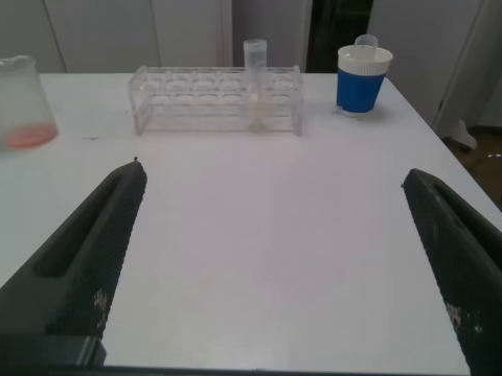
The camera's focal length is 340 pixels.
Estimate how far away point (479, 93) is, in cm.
166.5
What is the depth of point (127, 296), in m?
0.29
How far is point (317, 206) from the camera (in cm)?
37.1
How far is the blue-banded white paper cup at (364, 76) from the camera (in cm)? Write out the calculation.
Physical span ≈ 9.5 cm
Opposite edges: (363, 112), (365, 46)
Apparent span = √((365 − 363)² + (112 − 46)²) = 66 px
Depth = focal length × physical span ÷ apparent span = 340 × 9.5 ÷ 66 = 48.9 cm
